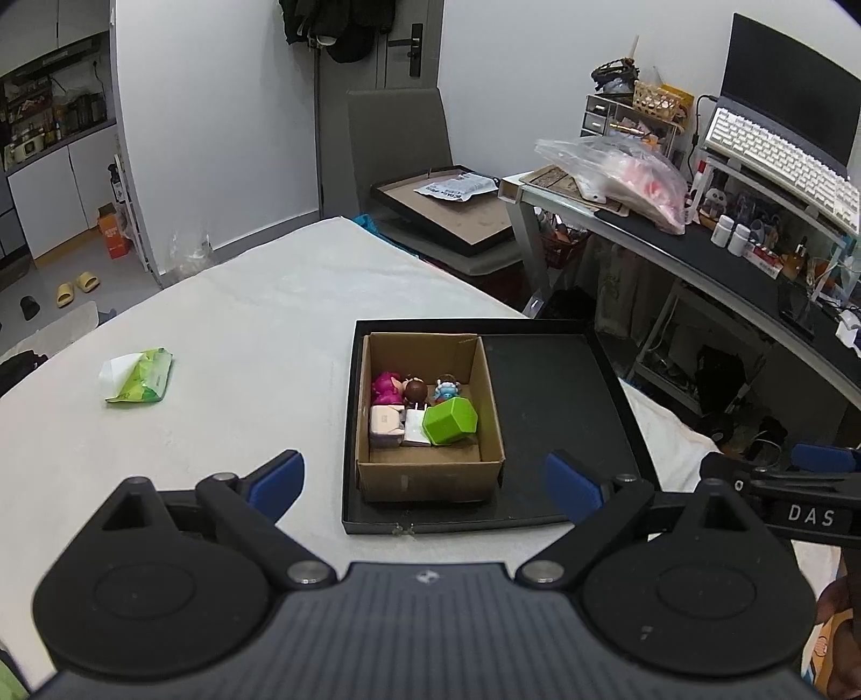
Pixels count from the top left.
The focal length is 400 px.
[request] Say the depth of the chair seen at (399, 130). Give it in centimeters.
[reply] About 100 centimeters
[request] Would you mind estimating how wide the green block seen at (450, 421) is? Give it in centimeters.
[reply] About 6 centimeters
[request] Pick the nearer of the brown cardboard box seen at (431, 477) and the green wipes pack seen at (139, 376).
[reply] The brown cardboard box
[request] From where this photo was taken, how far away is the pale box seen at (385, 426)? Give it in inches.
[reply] About 18 inches
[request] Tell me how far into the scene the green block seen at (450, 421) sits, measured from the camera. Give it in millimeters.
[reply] About 450 millimeters
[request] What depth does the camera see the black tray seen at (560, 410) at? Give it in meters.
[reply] About 0.54 meters
